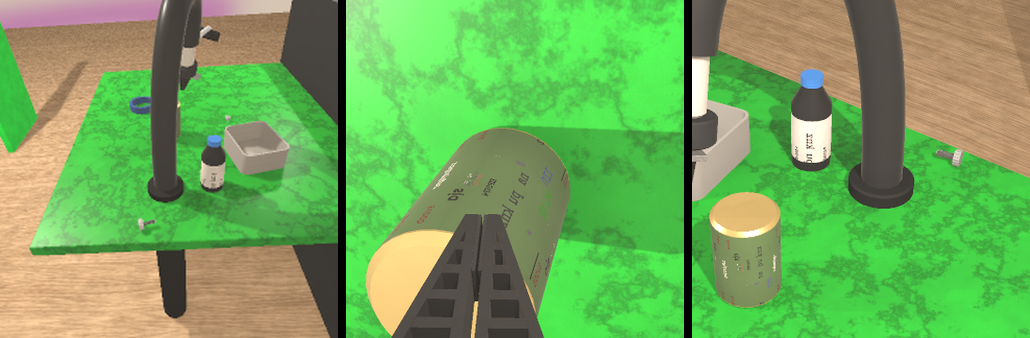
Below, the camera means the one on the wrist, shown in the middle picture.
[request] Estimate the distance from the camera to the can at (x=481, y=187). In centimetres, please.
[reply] 21.8
